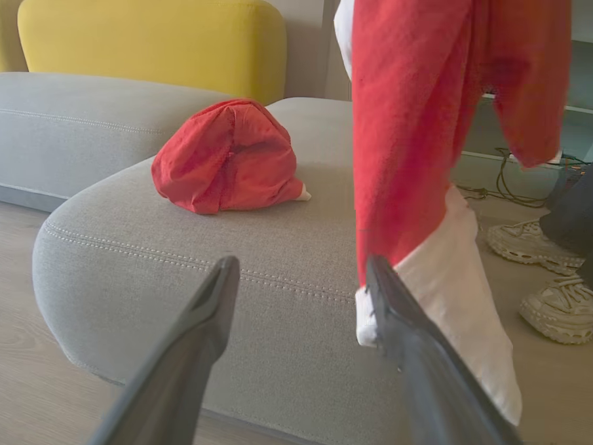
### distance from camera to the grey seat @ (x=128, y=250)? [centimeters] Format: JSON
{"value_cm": 36}

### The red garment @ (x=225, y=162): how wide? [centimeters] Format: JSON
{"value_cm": 16}

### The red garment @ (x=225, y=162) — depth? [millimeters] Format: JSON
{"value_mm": 374}

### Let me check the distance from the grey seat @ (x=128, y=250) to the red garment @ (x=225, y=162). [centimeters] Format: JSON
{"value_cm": 15}

